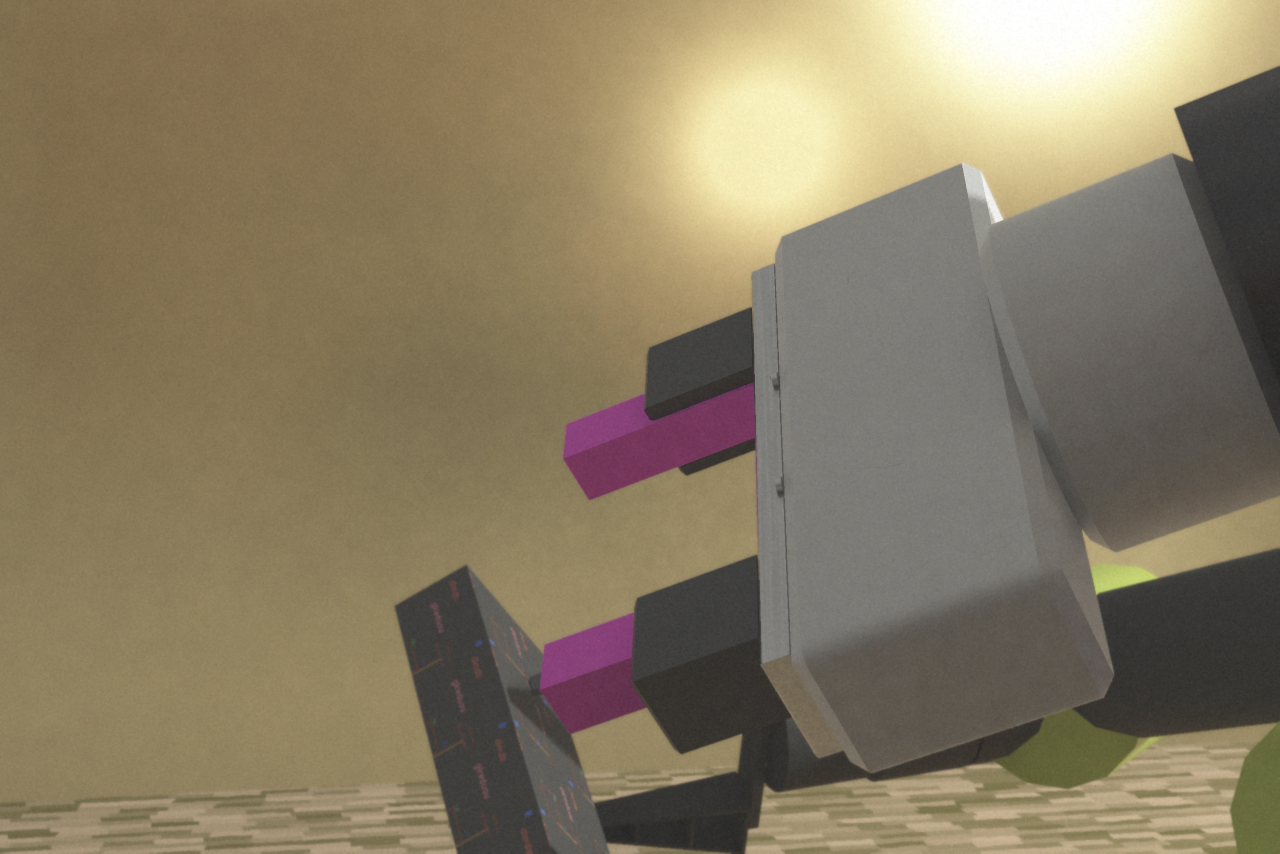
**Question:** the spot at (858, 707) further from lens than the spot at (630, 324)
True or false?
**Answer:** False

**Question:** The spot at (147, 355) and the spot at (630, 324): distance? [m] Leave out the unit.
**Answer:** 0.83

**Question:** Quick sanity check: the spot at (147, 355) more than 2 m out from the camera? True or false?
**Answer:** True

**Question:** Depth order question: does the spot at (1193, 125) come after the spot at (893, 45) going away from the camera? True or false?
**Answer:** False

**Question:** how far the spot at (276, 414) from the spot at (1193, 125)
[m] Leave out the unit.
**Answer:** 3.44

